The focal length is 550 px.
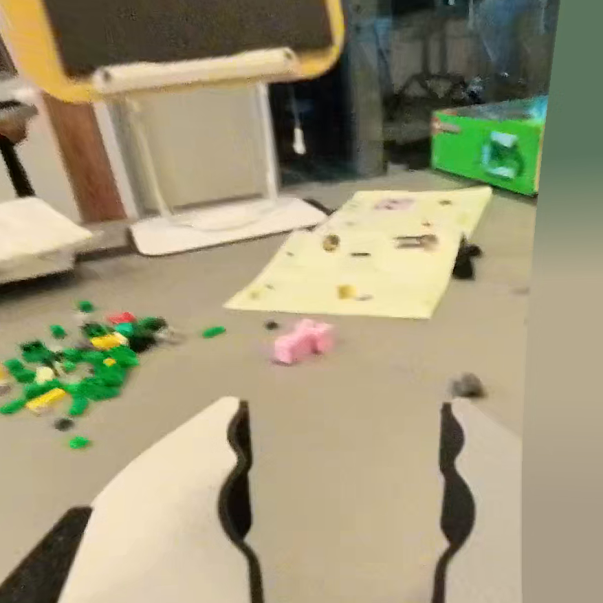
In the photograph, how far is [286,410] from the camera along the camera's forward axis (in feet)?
1.084

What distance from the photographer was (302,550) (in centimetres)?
22.2

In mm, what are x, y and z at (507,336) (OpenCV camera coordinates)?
(145, 28, 382)

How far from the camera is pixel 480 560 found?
0.241ft

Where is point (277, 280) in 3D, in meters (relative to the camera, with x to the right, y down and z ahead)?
(-0.020, -0.011, 0.542)

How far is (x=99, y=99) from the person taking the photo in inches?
26.20

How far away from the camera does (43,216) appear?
2.200 ft

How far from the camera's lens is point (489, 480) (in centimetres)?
9.2

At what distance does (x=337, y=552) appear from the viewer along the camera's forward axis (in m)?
0.218

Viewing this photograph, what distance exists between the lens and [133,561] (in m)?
0.077

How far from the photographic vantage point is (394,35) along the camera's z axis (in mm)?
4398
